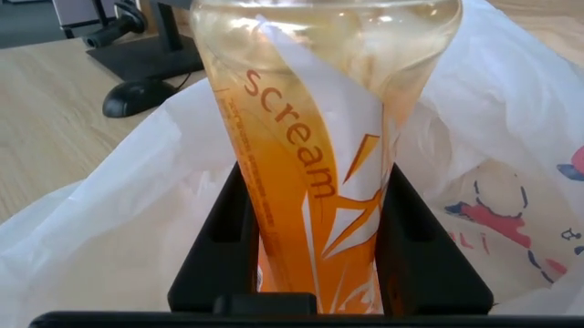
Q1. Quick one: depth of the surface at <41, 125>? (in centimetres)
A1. 32.7 centimetres.

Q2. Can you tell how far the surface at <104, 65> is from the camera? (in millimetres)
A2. 477 millimetres.

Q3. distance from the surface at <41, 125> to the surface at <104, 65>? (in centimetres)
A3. 19.3 centimetres.

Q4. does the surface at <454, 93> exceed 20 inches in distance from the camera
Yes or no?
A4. No.

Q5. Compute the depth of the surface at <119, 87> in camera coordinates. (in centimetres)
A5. 35.4 centimetres.

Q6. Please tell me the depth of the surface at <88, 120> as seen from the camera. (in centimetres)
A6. 33.4 centimetres.

